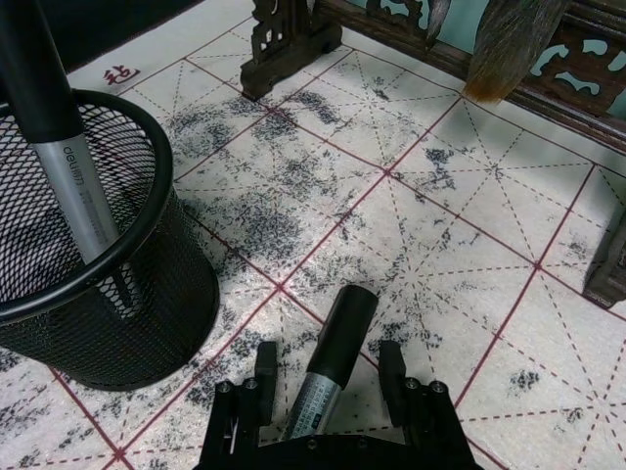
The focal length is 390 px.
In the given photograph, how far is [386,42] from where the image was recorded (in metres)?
0.23

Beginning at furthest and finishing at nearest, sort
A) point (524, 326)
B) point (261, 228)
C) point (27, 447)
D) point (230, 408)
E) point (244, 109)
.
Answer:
1. point (244, 109)
2. point (261, 228)
3. point (524, 326)
4. point (27, 447)
5. point (230, 408)

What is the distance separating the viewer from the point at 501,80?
0.18m

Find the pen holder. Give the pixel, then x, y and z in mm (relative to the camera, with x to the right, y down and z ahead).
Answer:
(132,334), at (-63, 35, 136)

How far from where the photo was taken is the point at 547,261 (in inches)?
8.14

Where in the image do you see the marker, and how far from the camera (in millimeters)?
(344, 315), 177 millimeters

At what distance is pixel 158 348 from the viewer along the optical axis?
155 millimetres

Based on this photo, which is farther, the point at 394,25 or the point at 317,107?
the point at 317,107

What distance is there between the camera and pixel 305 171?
241mm

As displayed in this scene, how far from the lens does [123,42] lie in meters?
0.32

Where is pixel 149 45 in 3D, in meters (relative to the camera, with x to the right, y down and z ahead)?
(-0.133, -0.156, 0.315)

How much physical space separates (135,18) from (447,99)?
0.912 feet

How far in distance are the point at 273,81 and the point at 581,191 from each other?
0.22 metres

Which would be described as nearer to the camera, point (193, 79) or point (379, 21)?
point (379, 21)

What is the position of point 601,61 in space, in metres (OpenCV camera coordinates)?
(0.129, -0.077, 0.170)

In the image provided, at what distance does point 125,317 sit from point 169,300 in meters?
0.02

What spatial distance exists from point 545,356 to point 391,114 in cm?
17.6

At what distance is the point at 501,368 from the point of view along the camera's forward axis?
17.7 centimetres

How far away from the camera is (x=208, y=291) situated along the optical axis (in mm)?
182
